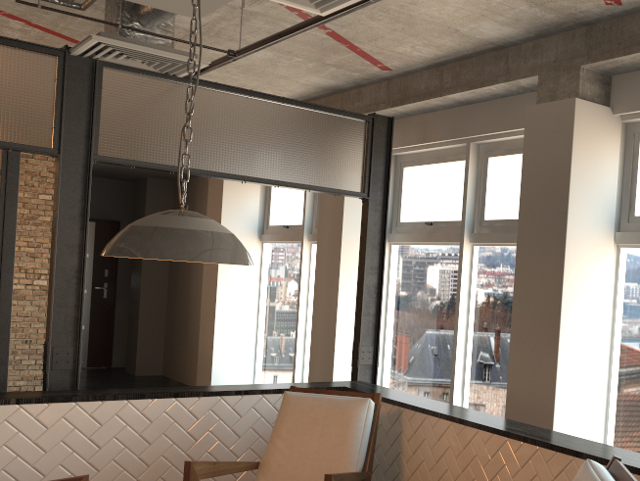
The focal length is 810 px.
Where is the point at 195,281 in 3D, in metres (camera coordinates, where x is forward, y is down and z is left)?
(11.33, 0.54, 1.48)

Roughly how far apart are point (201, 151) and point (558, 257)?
247 centimetres

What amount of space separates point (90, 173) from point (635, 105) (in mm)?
3249

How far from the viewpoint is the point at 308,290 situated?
28.7 feet

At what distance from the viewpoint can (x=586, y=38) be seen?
15.3 feet

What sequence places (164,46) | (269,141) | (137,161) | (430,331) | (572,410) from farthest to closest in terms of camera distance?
(430,331), (269,141), (137,161), (164,46), (572,410)

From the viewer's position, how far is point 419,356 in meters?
6.83

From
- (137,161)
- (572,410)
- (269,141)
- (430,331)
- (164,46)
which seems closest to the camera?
(572,410)

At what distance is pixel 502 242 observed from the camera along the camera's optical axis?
588 cm

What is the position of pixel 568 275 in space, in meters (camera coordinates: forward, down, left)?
(4.61, 0.19, -1.41)

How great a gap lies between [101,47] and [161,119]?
61 centimetres

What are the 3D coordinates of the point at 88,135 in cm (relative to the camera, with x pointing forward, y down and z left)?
(556, -60, 128)

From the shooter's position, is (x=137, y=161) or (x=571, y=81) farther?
(x=137, y=161)

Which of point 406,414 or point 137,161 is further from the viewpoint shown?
point 137,161

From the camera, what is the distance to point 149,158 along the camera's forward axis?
5710 millimetres

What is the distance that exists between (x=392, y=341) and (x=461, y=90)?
7.95 feet

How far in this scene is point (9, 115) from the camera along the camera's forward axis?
5.41m

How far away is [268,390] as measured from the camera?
520 centimetres

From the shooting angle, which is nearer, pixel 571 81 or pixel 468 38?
pixel 571 81

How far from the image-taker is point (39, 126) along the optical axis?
17.9 ft

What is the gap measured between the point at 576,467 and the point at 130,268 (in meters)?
10.4

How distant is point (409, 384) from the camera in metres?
6.94

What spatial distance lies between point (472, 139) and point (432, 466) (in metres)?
2.75
